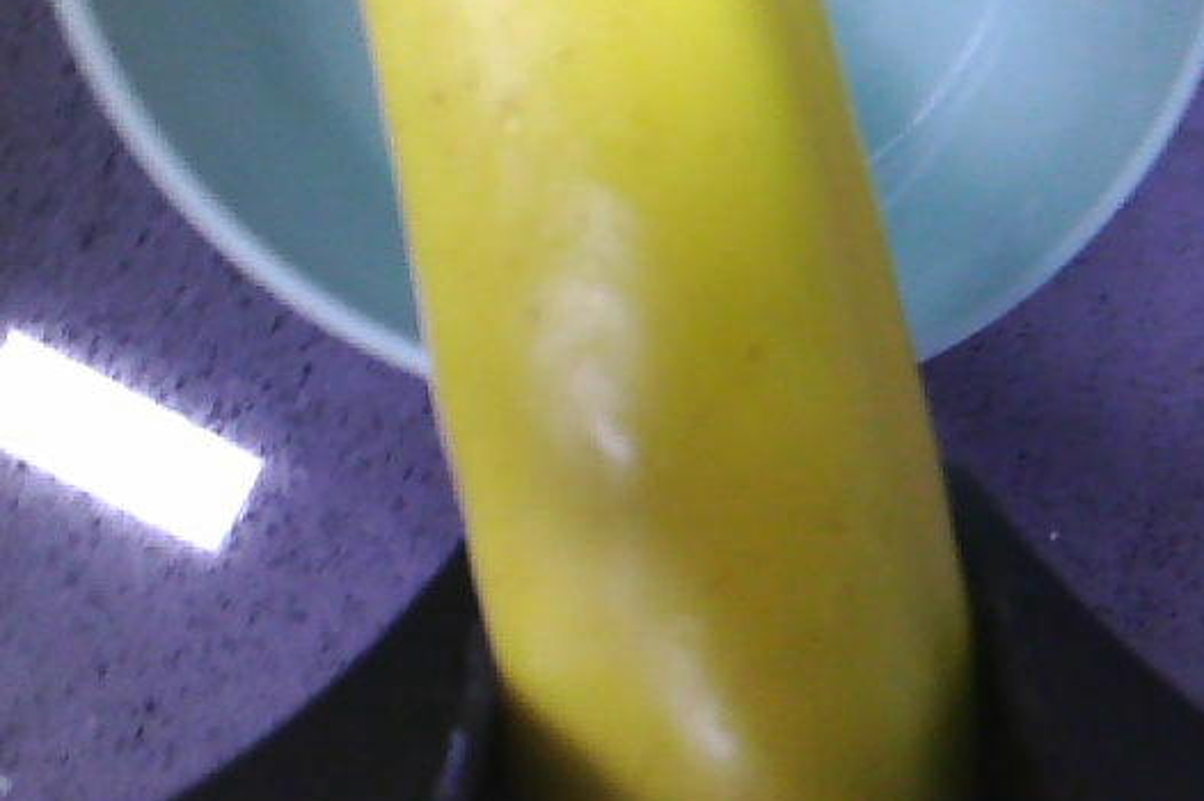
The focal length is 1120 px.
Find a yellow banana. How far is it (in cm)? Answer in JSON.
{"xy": [678, 385], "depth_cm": 7.3}
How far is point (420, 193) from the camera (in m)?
0.08
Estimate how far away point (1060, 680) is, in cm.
7.6
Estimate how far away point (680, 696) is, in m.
0.07
